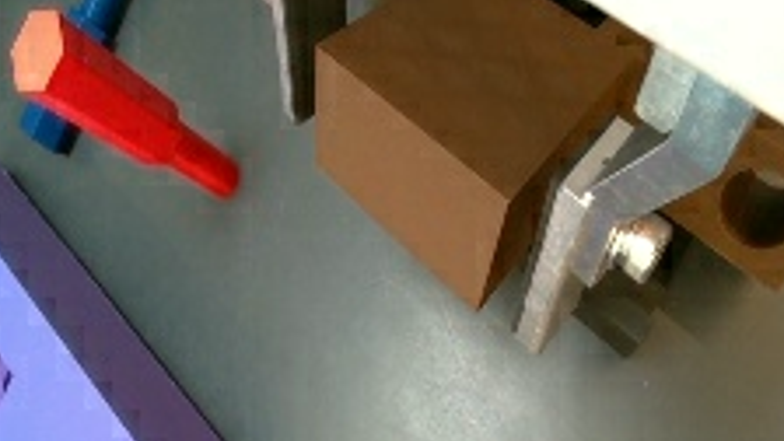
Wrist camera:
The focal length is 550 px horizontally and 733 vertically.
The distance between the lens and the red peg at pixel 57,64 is 16.6 centimetres.
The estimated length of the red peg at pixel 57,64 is 9.6 centimetres.
